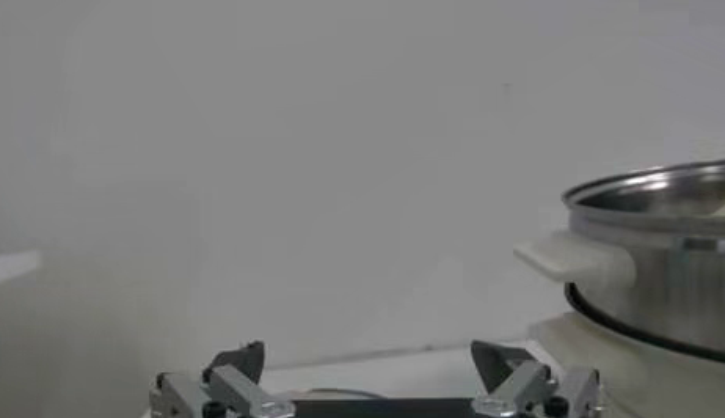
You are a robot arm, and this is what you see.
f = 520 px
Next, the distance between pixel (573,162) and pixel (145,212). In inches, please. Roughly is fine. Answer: Around 22 in.
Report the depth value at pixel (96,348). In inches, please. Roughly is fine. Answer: Around 27 in.
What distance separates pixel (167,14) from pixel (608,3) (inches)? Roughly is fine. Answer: Around 21 in.
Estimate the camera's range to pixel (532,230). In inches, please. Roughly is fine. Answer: Around 26 in.
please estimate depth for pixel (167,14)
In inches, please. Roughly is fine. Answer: Around 24 in.
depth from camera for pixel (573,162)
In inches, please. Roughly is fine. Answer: Around 26 in.
